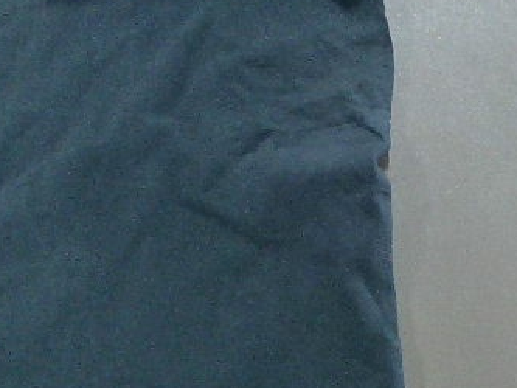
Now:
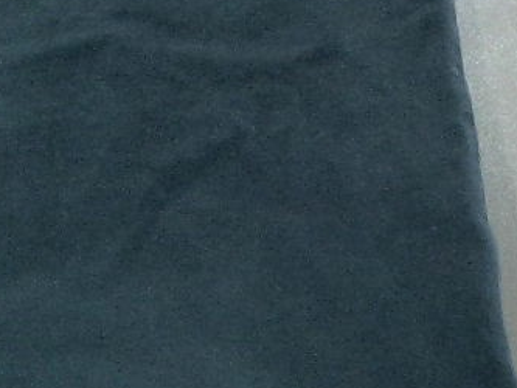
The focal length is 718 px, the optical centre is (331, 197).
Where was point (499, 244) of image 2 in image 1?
out of view
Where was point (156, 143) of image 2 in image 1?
out of view
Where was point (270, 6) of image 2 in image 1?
[246, 371]
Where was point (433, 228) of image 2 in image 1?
out of view
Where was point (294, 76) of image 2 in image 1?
out of view
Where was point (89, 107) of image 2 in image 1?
out of view
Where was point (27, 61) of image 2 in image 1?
out of view
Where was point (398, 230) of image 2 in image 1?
out of view
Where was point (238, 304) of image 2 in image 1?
out of view
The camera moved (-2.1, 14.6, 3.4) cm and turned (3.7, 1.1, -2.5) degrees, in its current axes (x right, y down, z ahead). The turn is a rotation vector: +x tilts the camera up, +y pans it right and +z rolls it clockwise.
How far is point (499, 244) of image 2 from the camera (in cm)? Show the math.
In image 1: out of view, so can't triangulate
Estimated depth ≈ 20.3 cm
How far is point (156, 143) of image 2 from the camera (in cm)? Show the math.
In image 1: out of view, so can't triangulate
Estimated depth ≈ 21.9 cm
